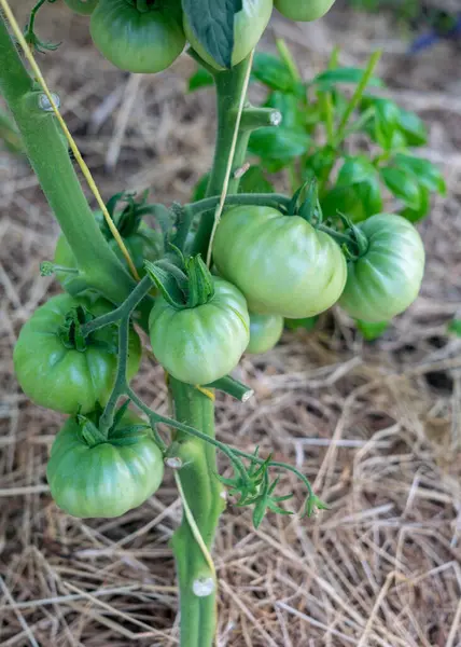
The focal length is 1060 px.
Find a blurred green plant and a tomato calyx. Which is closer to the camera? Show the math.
Blurred green plant: pixel (334, 148), depth ≈ 89.4 cm
Tomato calyx: pixel (113, 431), depth ≈ 63.1 cm
Depths: 63.1 < 89.4
Closer to the camera: tomato calyx
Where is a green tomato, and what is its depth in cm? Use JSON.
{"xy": [279, 262], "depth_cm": 58.3}
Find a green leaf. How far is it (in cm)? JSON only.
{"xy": [344, 78], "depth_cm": 84.5}
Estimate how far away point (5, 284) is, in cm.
104.8
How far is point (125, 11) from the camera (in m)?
0.566
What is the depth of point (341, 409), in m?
0.959
